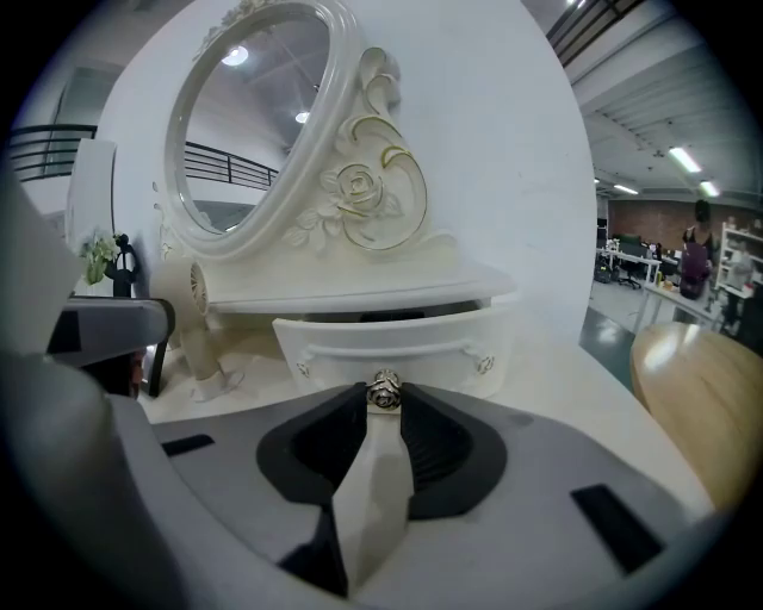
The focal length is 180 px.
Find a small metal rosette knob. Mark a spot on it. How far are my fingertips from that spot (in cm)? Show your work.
Where the fingertips would meet: pixel (375, 384), depth ≈ 10.7 cm
Small metal rosette knob: pixel (383, 394), depth ≈ 8.6 cm
Forward = object depth - fingertip depth = 8.6 - 10.7 = -2.1 cm
Right of the fingertips ≈ 0.5 cm
Down from the fingertips ≈ -0.4 cm
Total distance = sqrt(forward^2 + right^2 + down^2) = sqrt((-2.1)^2 + 0.5^2 + (-0.4)^2) = 2.2 cm
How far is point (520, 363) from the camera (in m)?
0.172
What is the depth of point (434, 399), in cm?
6.6
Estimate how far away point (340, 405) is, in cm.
6.4
